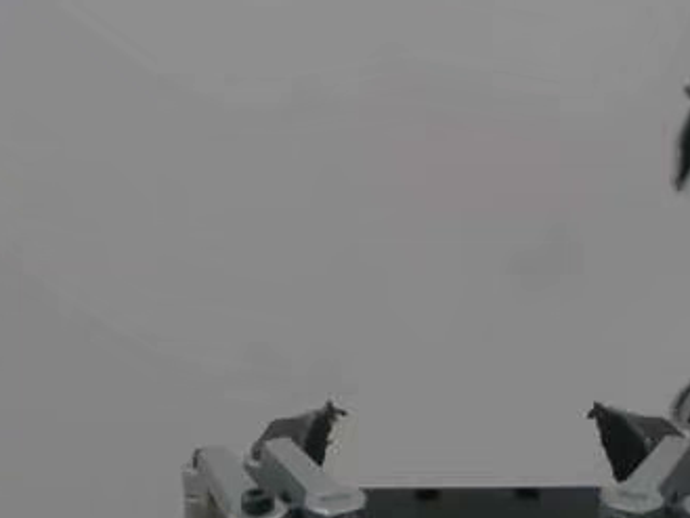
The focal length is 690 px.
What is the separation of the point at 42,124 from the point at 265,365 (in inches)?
12.68

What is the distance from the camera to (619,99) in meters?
0.709

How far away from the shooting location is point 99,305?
0.683m

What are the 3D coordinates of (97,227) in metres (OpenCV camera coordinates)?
(-0.235, -0.030, 0.695)

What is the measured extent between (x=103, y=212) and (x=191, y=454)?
245 millimetres

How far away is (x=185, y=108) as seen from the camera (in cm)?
71.4

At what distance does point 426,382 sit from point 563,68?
363 mm

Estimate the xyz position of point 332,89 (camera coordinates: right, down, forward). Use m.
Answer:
(-0.011, -0.175, 0.718)

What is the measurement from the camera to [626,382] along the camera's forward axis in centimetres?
65.8

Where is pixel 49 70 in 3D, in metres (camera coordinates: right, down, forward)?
(-0.290, -0.187, 0.721)

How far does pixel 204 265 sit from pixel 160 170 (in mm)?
104

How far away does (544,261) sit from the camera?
0.683m

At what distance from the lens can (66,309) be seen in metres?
0.683

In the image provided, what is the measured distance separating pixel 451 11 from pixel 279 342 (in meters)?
0.391

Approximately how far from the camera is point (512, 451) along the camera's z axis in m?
0.651

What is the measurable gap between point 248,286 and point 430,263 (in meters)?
0.179

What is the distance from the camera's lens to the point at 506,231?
2.263 feet

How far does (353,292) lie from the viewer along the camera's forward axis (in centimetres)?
68.2
